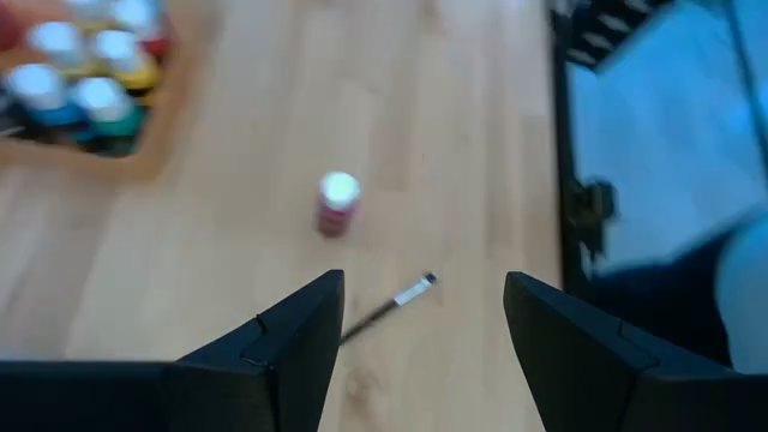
direction to move the white cap located at (340,185) to reach the bottle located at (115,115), left or right: left
The vertical direction in the picture that takes the white cap located at (340,185) to the bottle is up.
